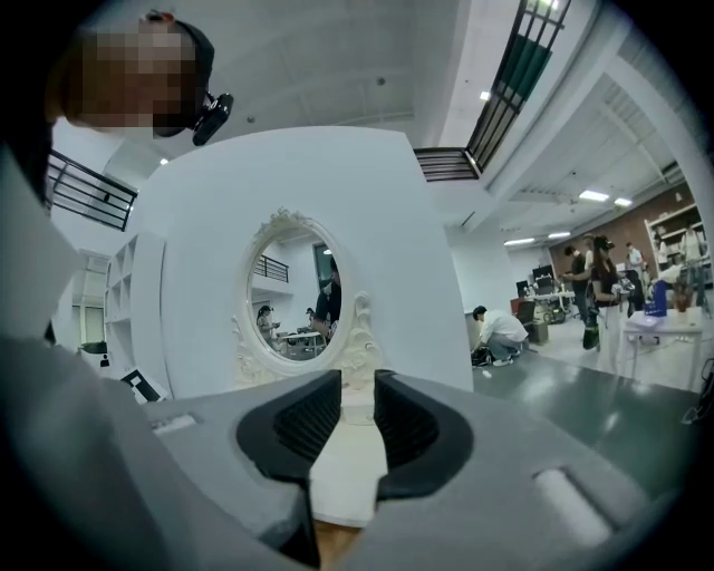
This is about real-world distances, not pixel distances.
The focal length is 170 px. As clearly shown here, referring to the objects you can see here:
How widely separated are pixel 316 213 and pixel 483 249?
4430 mm

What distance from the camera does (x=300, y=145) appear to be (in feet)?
2.593

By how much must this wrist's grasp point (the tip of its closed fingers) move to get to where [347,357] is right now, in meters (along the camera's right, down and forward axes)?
(-0.031, 0.206, 0.475)

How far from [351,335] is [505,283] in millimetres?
4719

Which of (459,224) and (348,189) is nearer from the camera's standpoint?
(348,189)

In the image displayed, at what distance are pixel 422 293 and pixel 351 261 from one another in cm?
29.9

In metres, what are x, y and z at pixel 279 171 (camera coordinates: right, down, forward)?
(-0.433, -0.634, 0.771)

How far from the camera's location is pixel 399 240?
65.0 centimetres

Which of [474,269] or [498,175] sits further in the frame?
[474,269]

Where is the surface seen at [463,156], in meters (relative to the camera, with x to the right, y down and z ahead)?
(2.017, -2.478, 2.425)

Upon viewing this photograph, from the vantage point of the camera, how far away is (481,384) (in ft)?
5.630

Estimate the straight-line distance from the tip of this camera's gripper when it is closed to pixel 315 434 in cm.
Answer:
4.8

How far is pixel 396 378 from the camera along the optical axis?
9.4cm

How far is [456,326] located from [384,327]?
0.938 ft

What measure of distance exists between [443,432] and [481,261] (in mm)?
4643

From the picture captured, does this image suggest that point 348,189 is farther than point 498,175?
No

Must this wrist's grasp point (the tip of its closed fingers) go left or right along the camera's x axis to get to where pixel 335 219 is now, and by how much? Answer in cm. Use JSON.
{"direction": "left", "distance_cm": 9.1}

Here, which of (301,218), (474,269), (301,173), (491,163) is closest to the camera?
(301,218)

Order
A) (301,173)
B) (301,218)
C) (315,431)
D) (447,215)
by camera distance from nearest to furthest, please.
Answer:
(315,431)
(301,218)
(301,173)
(447,215)

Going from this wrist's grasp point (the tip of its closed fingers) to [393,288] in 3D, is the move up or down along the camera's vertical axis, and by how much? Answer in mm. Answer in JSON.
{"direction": "up", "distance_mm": 44}

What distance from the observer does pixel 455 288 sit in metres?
0.609

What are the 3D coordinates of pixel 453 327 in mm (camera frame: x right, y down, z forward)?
(368, 160, 589)

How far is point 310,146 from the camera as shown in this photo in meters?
0.778

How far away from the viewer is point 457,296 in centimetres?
60.4

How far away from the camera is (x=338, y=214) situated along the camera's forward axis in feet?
2.258

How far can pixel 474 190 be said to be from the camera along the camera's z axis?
2.273 meters

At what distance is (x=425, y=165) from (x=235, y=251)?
3142 mm
